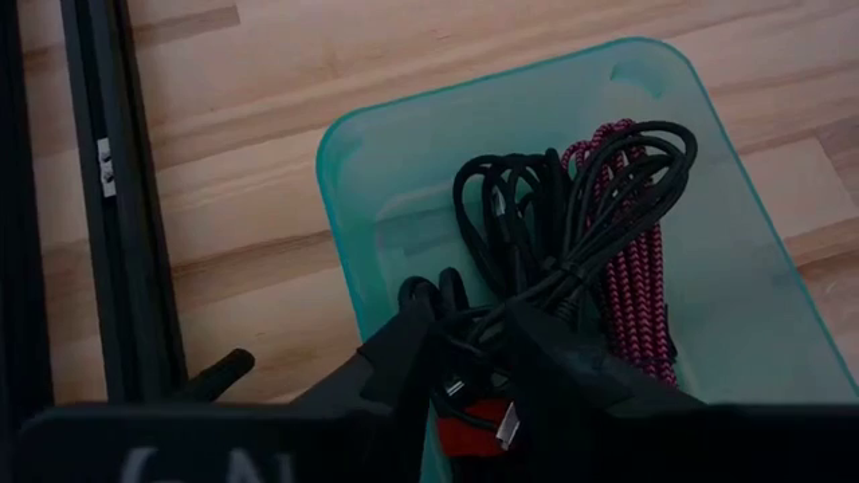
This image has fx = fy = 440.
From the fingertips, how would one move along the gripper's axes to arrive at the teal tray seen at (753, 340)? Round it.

right 13 cm, down 5 cm, forward 7 cm

